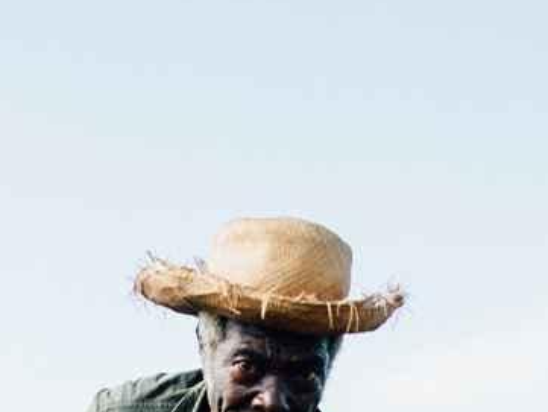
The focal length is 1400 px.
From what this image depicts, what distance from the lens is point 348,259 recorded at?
145 inches

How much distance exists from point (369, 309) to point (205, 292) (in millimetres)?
421

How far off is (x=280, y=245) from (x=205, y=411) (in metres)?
0.64

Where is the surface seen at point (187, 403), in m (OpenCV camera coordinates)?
(-0.25, 0.56, 3.98)

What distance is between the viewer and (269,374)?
3.58m

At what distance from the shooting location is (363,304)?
11.7 feet

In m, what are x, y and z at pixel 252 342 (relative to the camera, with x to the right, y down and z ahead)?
(-0.05, 0.35, 3.56)

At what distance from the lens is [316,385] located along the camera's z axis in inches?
142

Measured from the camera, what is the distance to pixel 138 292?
3845mm

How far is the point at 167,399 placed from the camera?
4023 millimetres

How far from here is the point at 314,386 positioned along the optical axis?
3.60m

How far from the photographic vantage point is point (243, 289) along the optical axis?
3.53 meters

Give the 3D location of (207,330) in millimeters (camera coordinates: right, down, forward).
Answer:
(-176, 329, 3706)

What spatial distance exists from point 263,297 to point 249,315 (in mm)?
75

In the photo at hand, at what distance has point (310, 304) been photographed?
3.46 m
